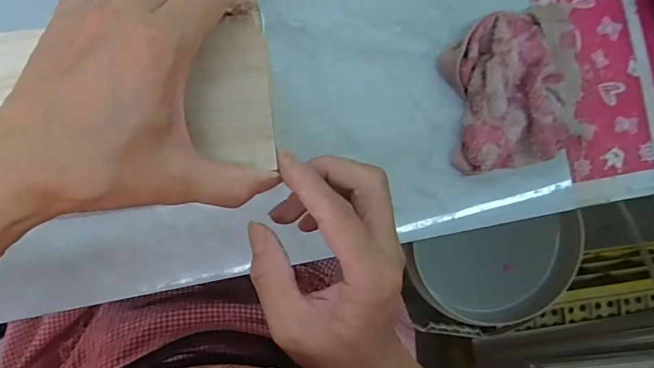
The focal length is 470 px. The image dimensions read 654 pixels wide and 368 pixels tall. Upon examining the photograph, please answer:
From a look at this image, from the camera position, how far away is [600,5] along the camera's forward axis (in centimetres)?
40.3

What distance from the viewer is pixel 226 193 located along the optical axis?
0.231 m

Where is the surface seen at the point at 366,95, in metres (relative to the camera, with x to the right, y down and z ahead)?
(0.031, -0.069, 0.378)

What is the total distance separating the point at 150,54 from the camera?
0.198m

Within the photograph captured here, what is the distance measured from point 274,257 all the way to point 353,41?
8.09 inches

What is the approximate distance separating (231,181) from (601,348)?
24.56 inches

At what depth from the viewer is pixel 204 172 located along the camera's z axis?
225 mm

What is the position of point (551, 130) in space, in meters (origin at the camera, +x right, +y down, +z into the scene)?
(0.165, -0.039, 0.359)

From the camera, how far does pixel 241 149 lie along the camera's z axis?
9.76 inches

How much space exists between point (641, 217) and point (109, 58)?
1260 millimetres

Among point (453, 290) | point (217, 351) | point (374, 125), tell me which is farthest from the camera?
point (453, 290)

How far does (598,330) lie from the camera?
2.114ft

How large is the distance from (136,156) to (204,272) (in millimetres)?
184

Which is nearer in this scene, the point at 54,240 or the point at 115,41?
the point at 115,41

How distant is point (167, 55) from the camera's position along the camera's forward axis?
0.663 ft

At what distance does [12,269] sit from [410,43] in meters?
0.365

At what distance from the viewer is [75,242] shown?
14.13 inches

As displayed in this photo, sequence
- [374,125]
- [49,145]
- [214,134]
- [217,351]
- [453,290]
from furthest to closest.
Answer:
[453,290]
[374,125]
[217,351]
[214,134]
[49,145]

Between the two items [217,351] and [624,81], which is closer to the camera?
[217,351]

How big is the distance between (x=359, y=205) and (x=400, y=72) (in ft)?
0.534

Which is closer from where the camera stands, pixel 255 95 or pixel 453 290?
pixel 255 95

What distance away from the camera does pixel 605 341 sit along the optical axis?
0.637m

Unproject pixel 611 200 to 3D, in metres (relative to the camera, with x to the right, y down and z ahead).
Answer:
(0.226, 0.014, 0.387)
